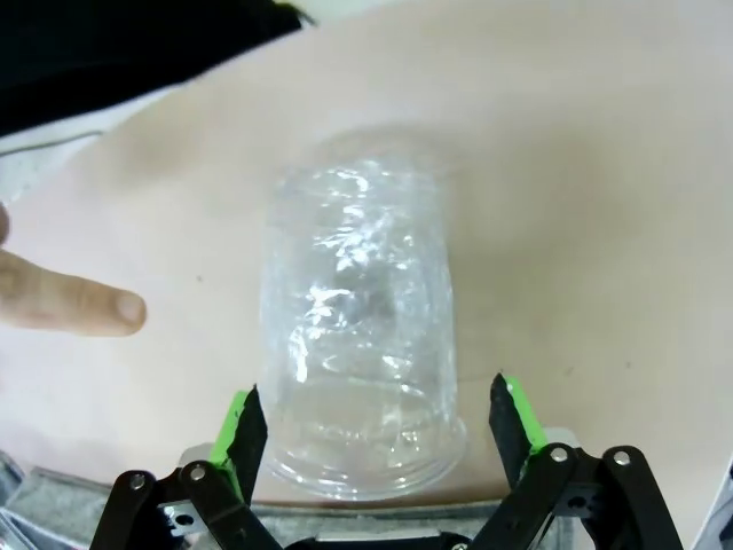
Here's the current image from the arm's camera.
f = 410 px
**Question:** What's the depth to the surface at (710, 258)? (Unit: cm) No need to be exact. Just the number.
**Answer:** 15

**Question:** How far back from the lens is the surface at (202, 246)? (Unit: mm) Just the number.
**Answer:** 203

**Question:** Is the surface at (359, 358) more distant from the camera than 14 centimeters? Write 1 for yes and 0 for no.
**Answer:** 1

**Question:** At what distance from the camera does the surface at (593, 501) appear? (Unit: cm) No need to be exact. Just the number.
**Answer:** 9

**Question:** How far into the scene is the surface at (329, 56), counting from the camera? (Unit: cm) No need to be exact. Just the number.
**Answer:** 16

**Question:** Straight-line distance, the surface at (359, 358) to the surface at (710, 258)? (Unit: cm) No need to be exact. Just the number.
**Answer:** 18

